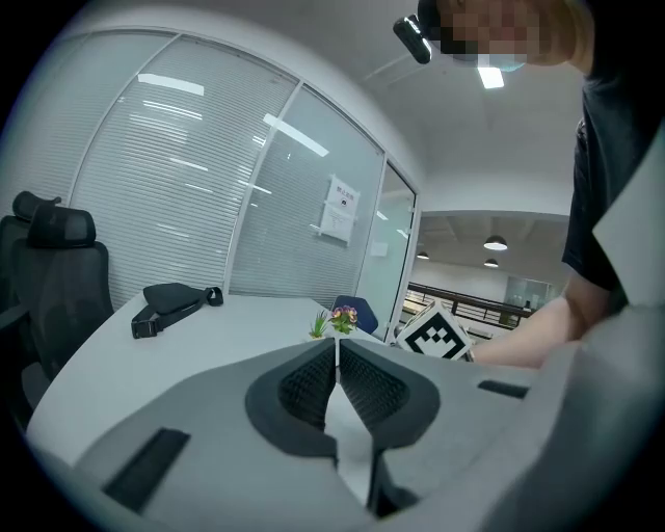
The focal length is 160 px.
Which one is closer to the lens, the spot at (459,139) or the spot at (435,272), in this image?
(A) the spot at (459,139)
(B) the spot at (435,272)
A
How far from the camera would you say the spot at (432,139) is?
(A) 200 cm
(B) 42 cm
(C) 91 cm
(D) 19 cm
A
Looking at this photo, would you say the spot at (287,247) is nearer to the camera than the spot at (442,309)?
(A) No
(B) Yes
A
Which is closer to where the photo was taken from, the spot at (212,362) or the spot at (245,327)?
(A) the spot at (245,327)
(B) the spot at (212,362)
B
